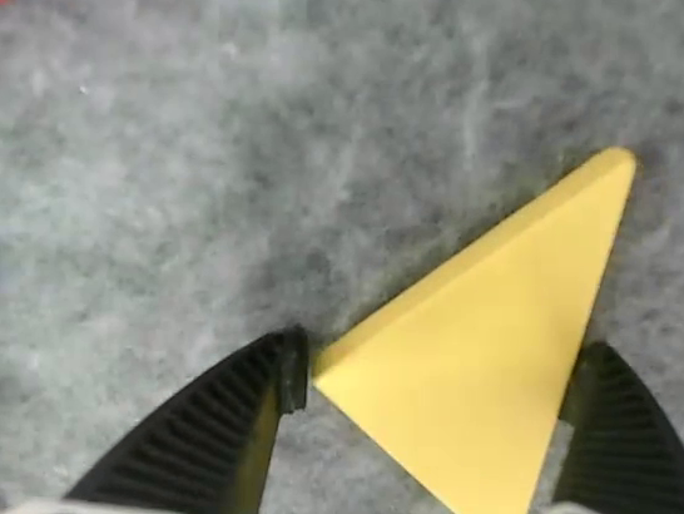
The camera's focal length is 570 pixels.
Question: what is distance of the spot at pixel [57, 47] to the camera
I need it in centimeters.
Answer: 9 centimeters.

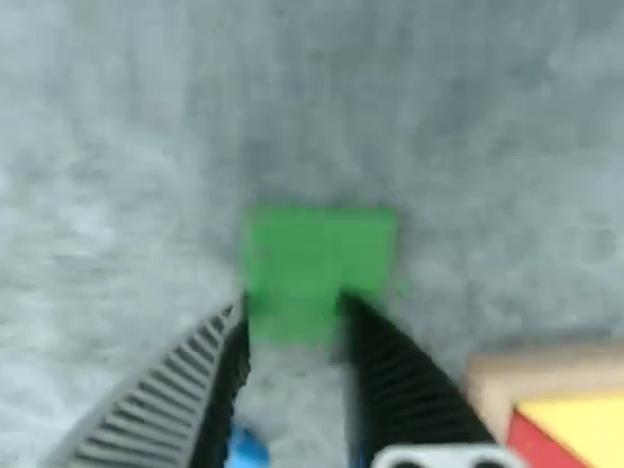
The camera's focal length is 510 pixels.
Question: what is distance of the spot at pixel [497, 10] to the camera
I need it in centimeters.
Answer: 10 centimeters.

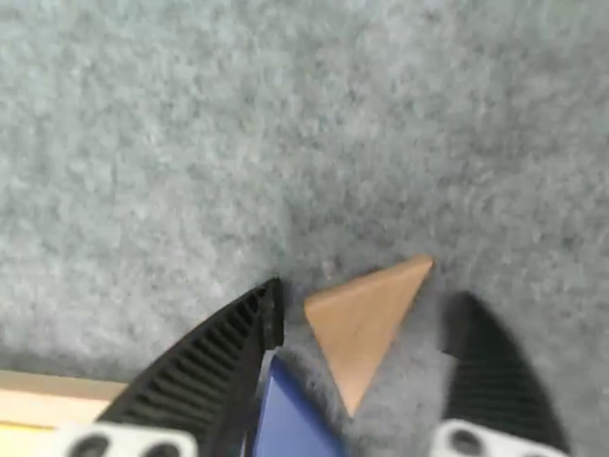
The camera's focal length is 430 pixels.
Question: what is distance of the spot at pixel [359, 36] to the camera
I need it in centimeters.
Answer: 11 centimeters.

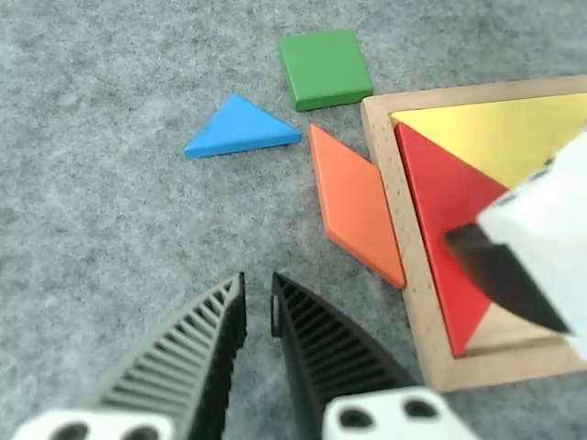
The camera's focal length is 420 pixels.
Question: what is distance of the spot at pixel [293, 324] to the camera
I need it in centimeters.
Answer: 10 centimeters.

